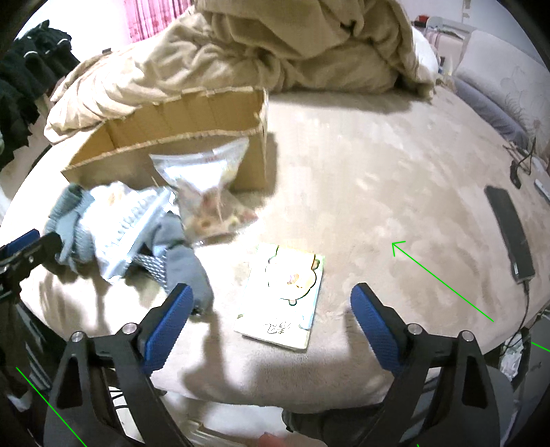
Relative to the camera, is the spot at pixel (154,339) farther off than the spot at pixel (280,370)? No.
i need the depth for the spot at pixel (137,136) 255 mm.
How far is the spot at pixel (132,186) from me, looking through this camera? 188 mm.
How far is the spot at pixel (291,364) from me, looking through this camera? 122 mm.
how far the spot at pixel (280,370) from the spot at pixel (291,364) 9 mm.
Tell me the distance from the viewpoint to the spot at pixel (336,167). 222 mm.
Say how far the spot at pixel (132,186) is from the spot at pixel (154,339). 183 mm.
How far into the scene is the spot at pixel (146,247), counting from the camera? 146 mm.
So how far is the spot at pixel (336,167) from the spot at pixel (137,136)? 286 mm.
